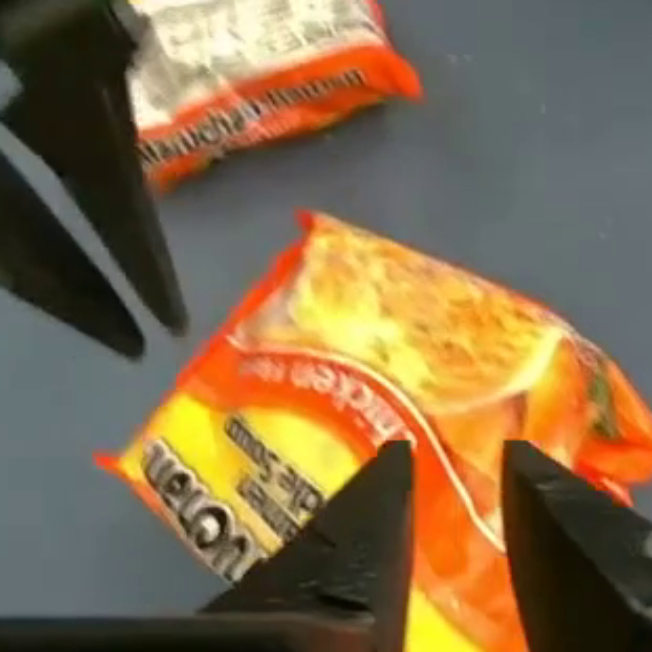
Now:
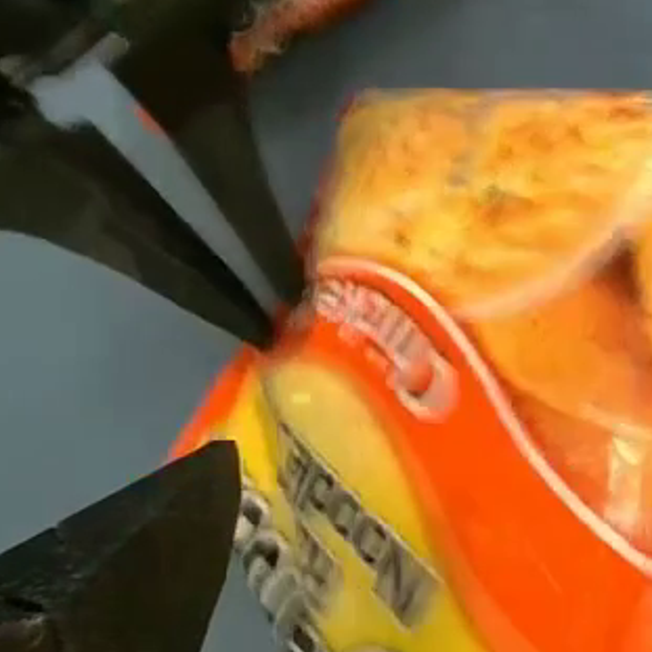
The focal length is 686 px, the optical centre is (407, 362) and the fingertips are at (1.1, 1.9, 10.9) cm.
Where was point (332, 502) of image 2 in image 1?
[290, 481]
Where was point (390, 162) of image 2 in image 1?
[366, 294]
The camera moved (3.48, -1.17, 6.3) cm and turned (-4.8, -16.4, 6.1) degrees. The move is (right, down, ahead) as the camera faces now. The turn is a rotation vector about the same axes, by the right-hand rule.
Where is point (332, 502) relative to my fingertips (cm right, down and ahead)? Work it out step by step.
Same point in image 1: (290, 481)
Lens distortion: small
Without the rotation = (290, 481) rotated by (4.8, 16.4, -6.1) degrees = (498, 423)
Parallax in x = 498 - 332 = 166 px
Pixels from centre = 498 - 407 = 91 px
Depth = (focal length * move right - pixels from centre * move ahead) / parallax = (686 * 3.48 - 91 * 6.3) / 166 = (2387.28 - 573.3) / 166 = 1813.98 / 166 = 10.9 cm
Right of the camera = (x - centre x) * depth / focal length = (332 - 407) * 10.9 / 686 = -1.2 cm
Down from the camera = (y - centre y) * depth / focal length = (502 - 362) * 10.9 / 686 = 2.2 cm
From the fingertips = (right, down, depth) - fingertips = (-1.2, 2.2, 10.9) - (1.1, 1.9, 10.9) = (-2.3, 0.3, 0.0) cm
Between the fingers? maybe
